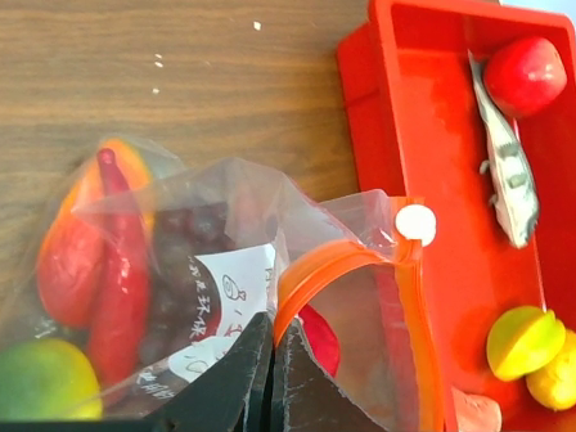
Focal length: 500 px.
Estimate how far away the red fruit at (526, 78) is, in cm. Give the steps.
Physical size ≈ 7.7 cm
Endpoints: (509, 43), (542, 110)
Size in pixels = √((542 − 509)² + (110 − 43)²) = 75 px
Depth = focal length × physical size ÷ size in pixels = 500 × 7.7 ÷ 75 = 51.3 cm
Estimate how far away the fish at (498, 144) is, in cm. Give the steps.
Physical size ≈ 21.0 cm
Endpoints: (470, 52), (528, 240)
Size in pixels = √((528 − 470)² + (240 − 52)²) = 197 px
Depth = focal length × physical size ÷ size in pixels = 500 × 21.0 ÷ 197 = 53.3 cm
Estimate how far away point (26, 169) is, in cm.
30.8
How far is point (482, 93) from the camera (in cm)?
53.5
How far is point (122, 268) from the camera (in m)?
0.33
